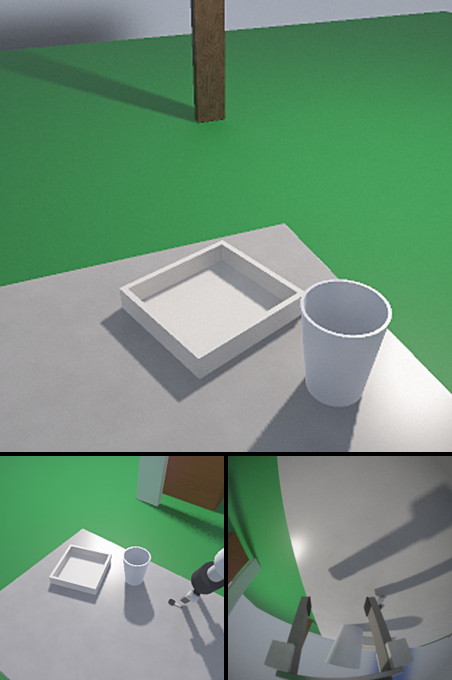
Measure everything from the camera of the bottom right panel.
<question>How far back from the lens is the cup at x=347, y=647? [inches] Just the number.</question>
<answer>7.8</answer>
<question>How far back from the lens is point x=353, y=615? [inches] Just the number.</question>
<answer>7.9</answer>
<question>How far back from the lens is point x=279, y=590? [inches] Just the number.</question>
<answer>69.2</answer>
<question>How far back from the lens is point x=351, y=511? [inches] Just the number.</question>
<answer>3.0</answer>
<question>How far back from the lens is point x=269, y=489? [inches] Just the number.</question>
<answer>22.9</answer>
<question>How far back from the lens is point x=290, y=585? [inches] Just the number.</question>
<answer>59.7</answer>
